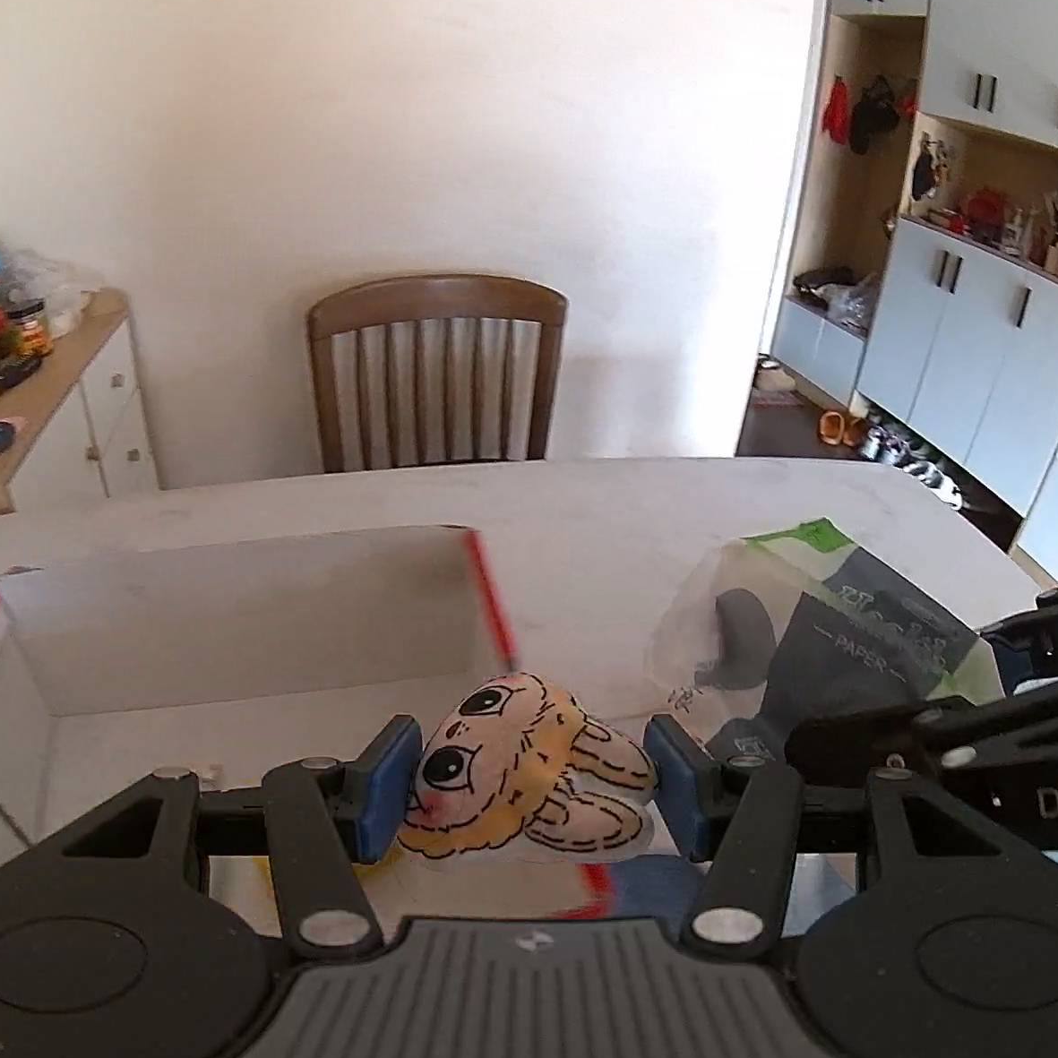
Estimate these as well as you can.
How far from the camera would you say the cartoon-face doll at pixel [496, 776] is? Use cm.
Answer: About 13 centimetres.
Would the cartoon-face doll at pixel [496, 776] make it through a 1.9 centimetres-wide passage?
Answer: No.
